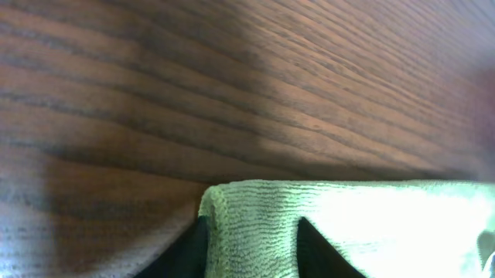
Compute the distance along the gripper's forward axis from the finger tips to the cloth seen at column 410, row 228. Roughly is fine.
The cloth seen at column 410, row 228: 6 cm.

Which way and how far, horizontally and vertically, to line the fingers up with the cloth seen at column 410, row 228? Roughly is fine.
That's 11 cm to the right and 6 cm down.

